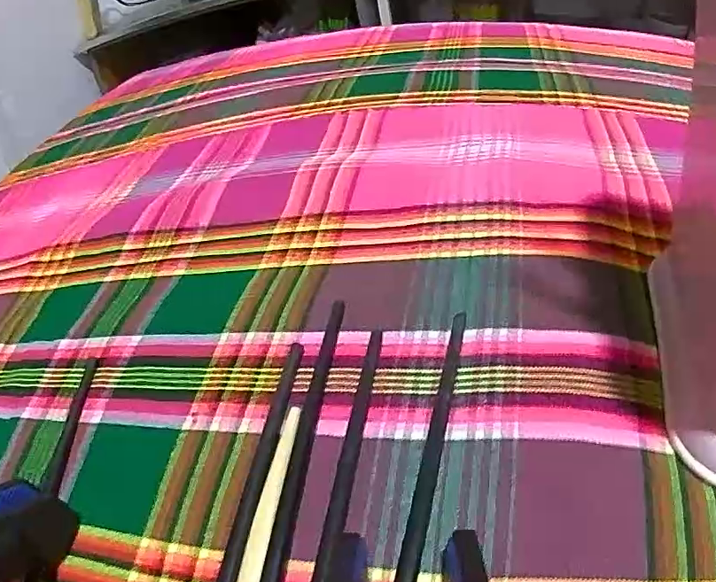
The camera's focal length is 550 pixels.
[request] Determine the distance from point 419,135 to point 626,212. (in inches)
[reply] 4.5 in.
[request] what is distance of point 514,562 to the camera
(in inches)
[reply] 4.4 in.
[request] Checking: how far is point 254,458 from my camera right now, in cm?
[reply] 14.8 cm.
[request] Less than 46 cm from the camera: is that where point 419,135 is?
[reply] Yes.
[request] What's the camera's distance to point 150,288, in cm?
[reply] 22.3 cm.
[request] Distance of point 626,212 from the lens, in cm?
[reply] 20.0 cm.
